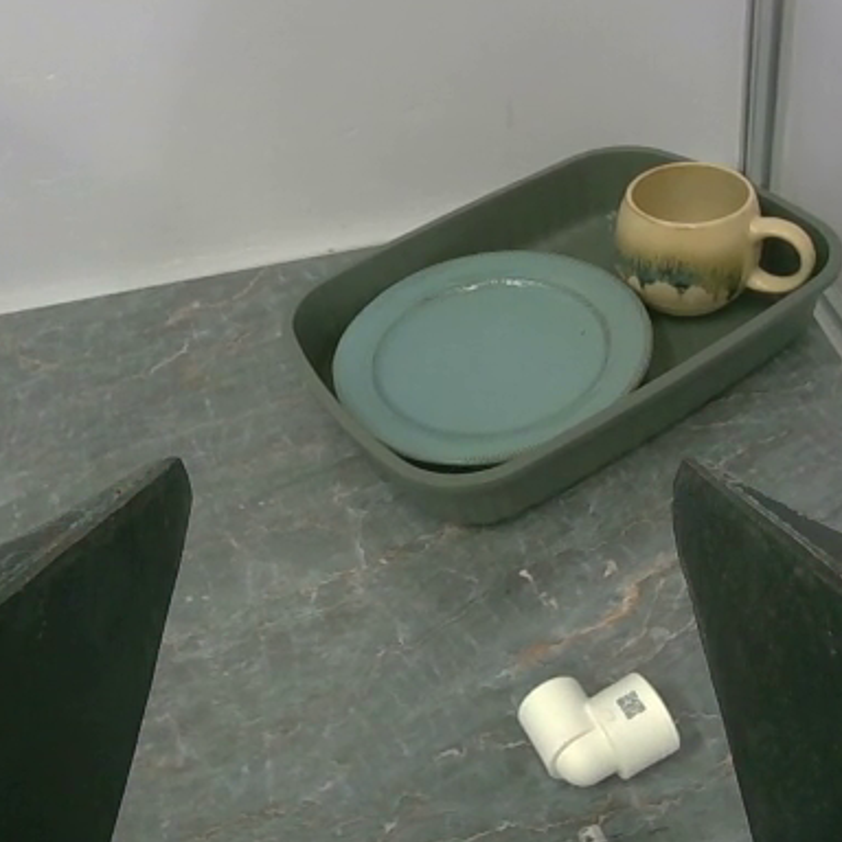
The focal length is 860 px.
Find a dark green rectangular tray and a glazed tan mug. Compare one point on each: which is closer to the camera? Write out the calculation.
Dark green rectangular tray: pixel (562, 211), depth: about 71.7 cm
Glazed tan mug: pixel (689, 233), depth: about 56.1 cm
Comparison: 56.1 < 71.7
Closer: glazed tan mug
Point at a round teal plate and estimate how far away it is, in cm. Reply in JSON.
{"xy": [483, 354], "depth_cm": 60.2}
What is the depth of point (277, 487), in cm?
57.0
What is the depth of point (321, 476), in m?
0.57
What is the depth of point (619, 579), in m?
0.47
